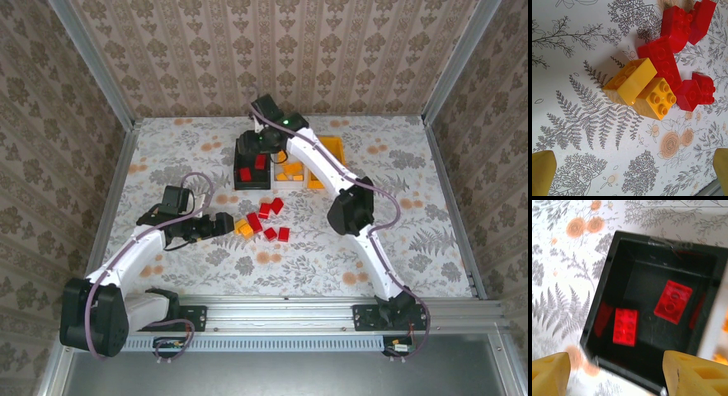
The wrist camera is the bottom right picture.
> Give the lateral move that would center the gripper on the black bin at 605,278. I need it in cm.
left: 1.0 centimeters
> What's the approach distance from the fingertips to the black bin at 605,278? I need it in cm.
10.7 centimeters
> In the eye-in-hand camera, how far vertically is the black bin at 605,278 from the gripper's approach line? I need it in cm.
up: 1.4 centimeters
